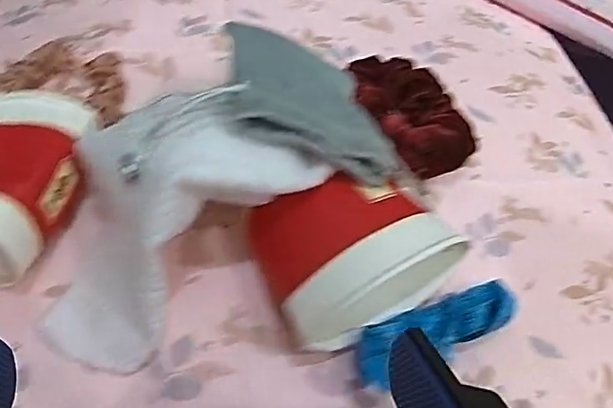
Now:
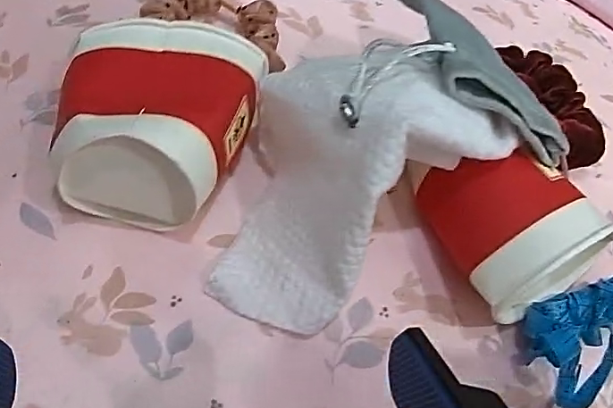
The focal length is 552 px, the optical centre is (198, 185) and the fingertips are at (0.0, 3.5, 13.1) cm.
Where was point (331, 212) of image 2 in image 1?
[128, 261]
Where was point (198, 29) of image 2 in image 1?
[29, 98]
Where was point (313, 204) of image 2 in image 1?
[112, 255]
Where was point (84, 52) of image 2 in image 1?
out of view
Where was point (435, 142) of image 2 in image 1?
[216, 187]
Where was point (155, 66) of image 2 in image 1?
out of view
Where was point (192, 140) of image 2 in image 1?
[2, 210]
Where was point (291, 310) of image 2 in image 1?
[110, 351]
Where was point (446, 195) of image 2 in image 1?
[265, 229]
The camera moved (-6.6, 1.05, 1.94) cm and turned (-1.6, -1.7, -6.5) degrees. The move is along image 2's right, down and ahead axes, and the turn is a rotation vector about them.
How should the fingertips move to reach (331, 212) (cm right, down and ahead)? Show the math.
Same point in image 1: (128, 261)
Lens distortion: small
Corrected for the turn = (128, 261) rotated by (1.6, 1.7, 6.5) degrees = (138, 238)
Disparity in x = 138 - 331 = -193 px
Pixels from centre = 138 - 198 = -60 px
Depth = (focal length · move right - pixels from centre · move ahead) / disparity = (552 · (-6.6) - (-60) · 1.94) / (-193) = (-3643.2 - (-116.4)) / (-193) = -3526.8 / (-193) = 18.3 cm
Right of the camera = (x - centre x) · depth / focal length = (331 - 198) · 18.3 / 552 = 4.4 cm
Down from the camera = (y - centre y) · depth / focal length = (212 - 185) · 18.3 / 552 = 0.9 cm
Offset = (right, down, depth) - fingertips = (4.4, 0.9, 18.3) - (0.0, 3.5, 13.1) = (4.4, -2.6, 5.2) cm
Is that point where the fingertips would close? no
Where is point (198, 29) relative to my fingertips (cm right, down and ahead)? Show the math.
Same point in image 1: (29, 98)
Lens distortion: small
Corrected for the turn = (29, 98) rotated by (1.6, 1.7, 6.5) degrees = (58, 65)
Disparity in x = 58 - 198 = -140 px
Pixels from centre = 58 - 198 = -140 px
Depth = (focal length · move right - pixels from centre · move ahead) / disparity = (552 · (-6.6) - (-140) · 1.94) / (-140) = (-3643.2 - (-271.6)) / (-140) = -3371.6 / (-140) = 24.1 cm
Right of the camera ≈ 0.0 cm
Down from the camera ≈ -7.0 cm
Offset = (right, down, depth) - fingertips = (0.0, -7.0, 24.1) - (0.0, 3.5, 13.1) = (0.0, -10.5, 11.0) cm
Is that point where the fingertips would close? no
